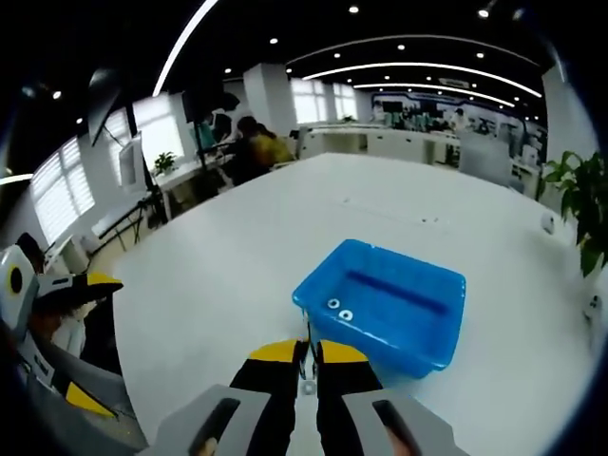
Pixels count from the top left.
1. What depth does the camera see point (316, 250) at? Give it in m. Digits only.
0.35
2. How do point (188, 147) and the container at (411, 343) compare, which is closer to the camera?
container at (411, 343)
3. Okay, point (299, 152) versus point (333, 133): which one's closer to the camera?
point (299, 152)
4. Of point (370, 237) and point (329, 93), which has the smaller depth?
point (370, 237)
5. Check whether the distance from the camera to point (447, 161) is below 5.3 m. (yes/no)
yes
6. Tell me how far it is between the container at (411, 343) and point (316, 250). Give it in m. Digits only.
0.22
